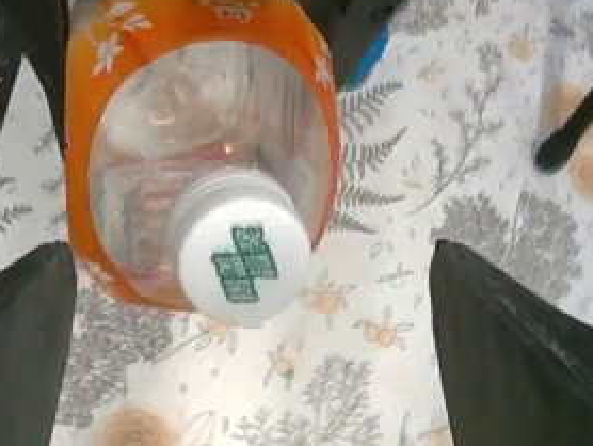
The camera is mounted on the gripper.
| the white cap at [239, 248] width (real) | 3 cm |
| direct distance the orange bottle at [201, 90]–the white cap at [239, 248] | 5 cm |
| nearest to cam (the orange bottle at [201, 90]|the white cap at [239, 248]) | the white cap |
